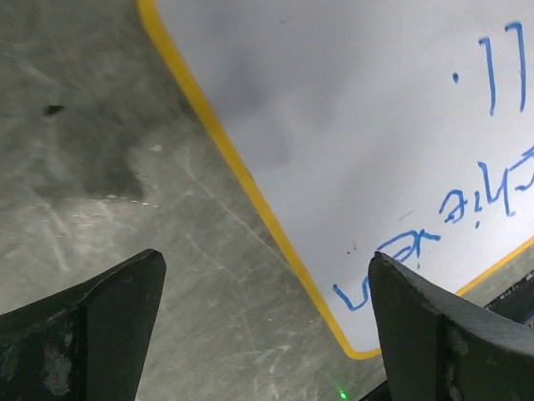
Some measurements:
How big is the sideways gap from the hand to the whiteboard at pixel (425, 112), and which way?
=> Right: 7.7 centimeters.
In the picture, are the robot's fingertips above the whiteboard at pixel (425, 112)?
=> No.
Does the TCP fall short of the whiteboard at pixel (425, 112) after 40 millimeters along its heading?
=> Yes.
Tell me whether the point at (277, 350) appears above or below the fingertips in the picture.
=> Below.
